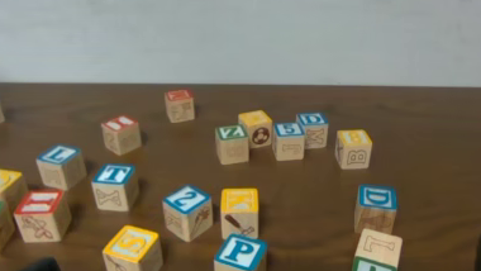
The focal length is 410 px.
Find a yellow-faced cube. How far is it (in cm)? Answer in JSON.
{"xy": [352, 147], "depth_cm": 42.5}
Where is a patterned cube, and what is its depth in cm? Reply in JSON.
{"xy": [186, 205], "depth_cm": 33.3}
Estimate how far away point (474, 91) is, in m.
0.626
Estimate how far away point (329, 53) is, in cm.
60.7
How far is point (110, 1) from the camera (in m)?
0.562
